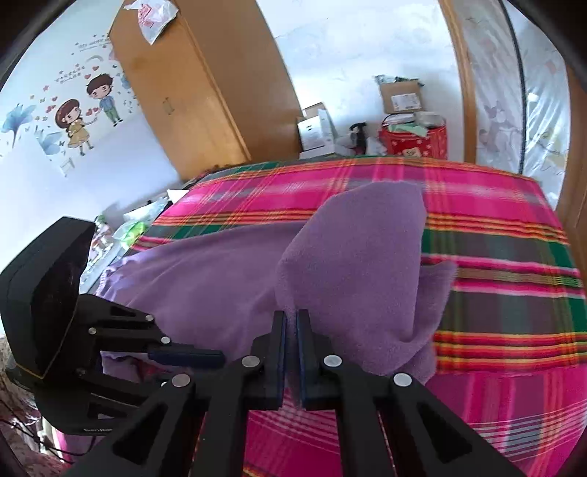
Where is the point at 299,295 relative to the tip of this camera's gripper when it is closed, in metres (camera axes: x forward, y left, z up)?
(0.006, -0.004, 0.014)

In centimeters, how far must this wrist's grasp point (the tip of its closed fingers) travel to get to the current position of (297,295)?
1.5

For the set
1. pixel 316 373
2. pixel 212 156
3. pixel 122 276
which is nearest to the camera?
pixel 316 373

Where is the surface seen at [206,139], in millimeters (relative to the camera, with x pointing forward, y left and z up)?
(1005, 447, 617)

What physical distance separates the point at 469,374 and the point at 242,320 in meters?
0.185

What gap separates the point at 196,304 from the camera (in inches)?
8.58

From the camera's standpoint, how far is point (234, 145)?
0.944 metres

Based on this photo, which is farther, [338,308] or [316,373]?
[338,308]

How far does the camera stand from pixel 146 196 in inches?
52.09

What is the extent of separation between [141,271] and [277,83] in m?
1.211

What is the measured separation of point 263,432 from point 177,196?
681mm

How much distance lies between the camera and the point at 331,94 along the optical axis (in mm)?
1019

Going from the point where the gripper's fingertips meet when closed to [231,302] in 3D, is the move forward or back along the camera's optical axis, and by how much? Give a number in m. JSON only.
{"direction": "forward", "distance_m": 0.079}

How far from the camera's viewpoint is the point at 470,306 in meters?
0.131

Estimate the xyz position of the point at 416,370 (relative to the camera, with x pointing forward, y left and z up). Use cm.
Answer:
(11.2, -7.7, -7.0)

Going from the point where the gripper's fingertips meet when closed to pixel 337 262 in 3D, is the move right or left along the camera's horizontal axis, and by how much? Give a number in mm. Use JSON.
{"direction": "right", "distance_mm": 27}

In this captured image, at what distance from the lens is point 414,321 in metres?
0.133

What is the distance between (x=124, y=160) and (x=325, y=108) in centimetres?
134.6

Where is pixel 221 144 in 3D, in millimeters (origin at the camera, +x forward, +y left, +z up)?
(986, 350, 562)

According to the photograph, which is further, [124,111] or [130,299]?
[124,111]

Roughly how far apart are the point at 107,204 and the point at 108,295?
1263 millimetres

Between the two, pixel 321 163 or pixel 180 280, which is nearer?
pixel 180 280

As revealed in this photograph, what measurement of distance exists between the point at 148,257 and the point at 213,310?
0.729 feet

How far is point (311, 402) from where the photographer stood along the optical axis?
0.215 ft

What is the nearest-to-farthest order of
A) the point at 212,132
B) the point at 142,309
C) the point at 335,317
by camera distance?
1. the point at 335,317
2. the point at 142,309
3. the point at 212,132

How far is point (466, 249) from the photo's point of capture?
166 millimetres

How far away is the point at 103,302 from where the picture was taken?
138mm
